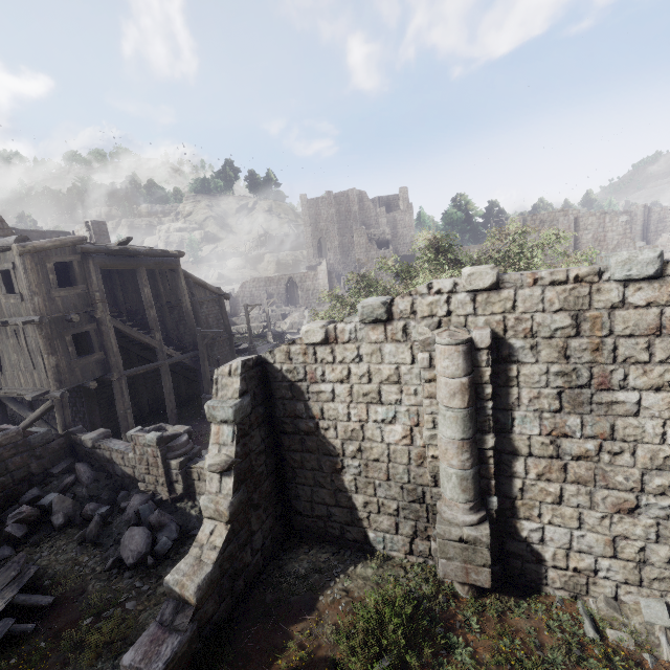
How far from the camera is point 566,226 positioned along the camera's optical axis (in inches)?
1481

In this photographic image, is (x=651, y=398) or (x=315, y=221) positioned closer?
(x=651, y=398)

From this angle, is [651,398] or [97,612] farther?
[97,612]

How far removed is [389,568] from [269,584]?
2.85 m

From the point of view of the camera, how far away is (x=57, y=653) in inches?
267

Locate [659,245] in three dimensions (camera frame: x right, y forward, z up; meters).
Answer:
(33.88, 35.03, 9.36)

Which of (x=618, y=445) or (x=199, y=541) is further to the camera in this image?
(x=199, y=541)

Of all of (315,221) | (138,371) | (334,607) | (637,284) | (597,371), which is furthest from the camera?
(315,221)

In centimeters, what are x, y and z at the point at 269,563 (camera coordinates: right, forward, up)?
(-165, 847, -578)

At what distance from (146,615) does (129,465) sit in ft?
17.7

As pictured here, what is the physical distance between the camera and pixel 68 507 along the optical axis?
1051cm

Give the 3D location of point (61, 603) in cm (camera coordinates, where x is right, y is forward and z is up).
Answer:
(-650, 795, -637)

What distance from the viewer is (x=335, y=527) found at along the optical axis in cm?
873

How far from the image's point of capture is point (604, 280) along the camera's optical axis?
5.59 metres

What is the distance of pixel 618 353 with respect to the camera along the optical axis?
18.8 ft

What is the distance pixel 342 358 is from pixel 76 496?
35.0ft

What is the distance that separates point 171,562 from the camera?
8.91 m

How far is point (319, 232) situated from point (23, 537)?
6012cm

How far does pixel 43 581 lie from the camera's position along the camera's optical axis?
335 inches

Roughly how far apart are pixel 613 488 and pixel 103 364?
56.6 feet

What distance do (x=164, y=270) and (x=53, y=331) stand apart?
26.1 ft

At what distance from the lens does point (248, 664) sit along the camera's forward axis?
20.2 ft

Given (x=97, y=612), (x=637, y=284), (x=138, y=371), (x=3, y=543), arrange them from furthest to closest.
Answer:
1. (x=138, y=371)
2. (x=3, y=543)
3. (x=97, y=612)
4. (x=637, y=284)
